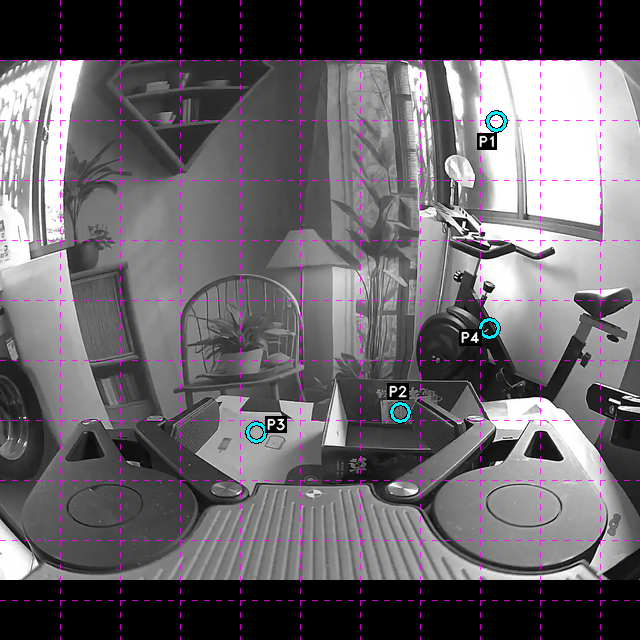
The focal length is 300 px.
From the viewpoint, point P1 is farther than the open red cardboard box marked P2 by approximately 54 cm.
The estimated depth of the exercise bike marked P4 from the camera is 114 cm.
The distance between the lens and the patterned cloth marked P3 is 67 cm.
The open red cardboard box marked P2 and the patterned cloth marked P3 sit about 34 cm from each other.
